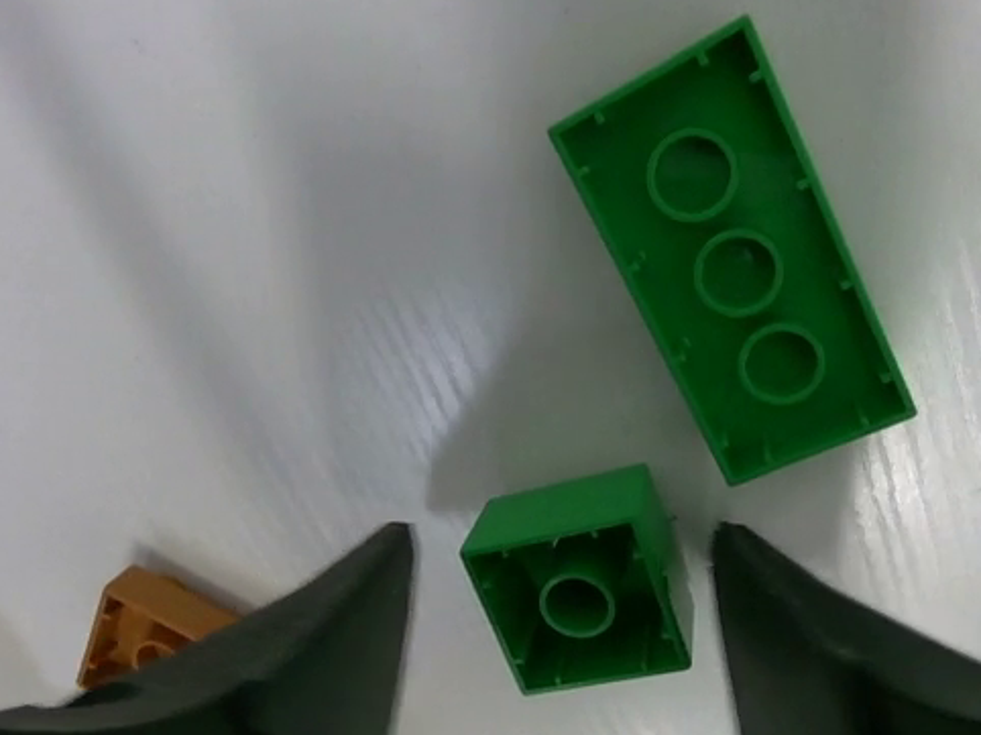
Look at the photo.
the small square green lego located at (572,564) width, estimated (metres) = 0.04
